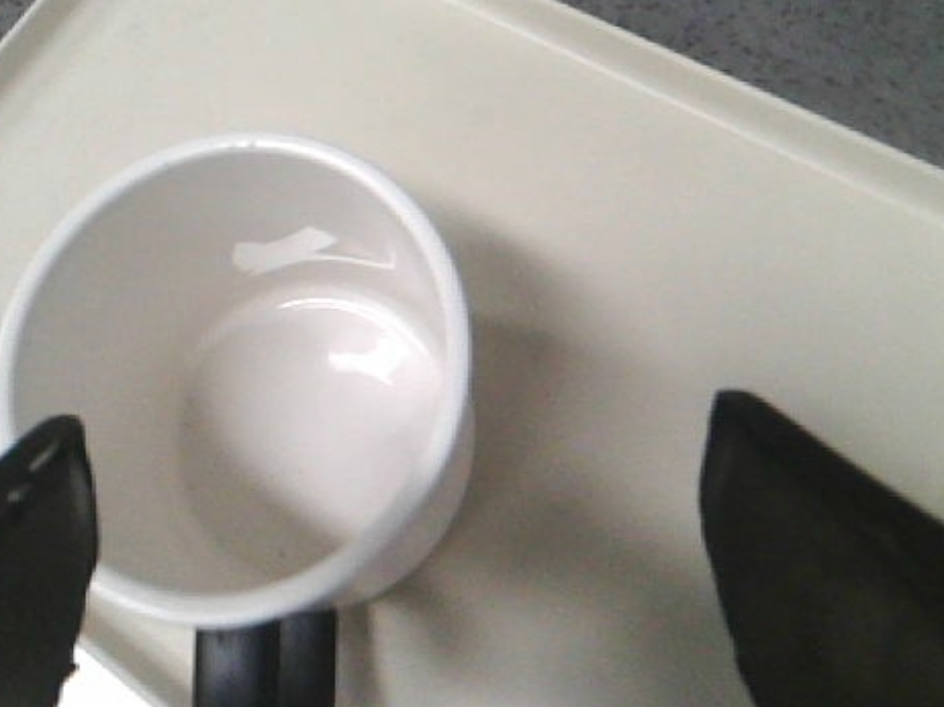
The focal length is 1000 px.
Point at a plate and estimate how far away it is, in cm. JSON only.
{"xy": [703, 231], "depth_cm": 28.0}
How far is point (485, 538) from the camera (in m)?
0.255
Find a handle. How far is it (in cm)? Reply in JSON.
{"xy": [268, 673], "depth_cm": 20.6}
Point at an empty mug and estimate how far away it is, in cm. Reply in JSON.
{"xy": [236, 374], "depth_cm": 28.1}
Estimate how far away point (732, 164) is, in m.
0.286
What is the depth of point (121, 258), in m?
0.226
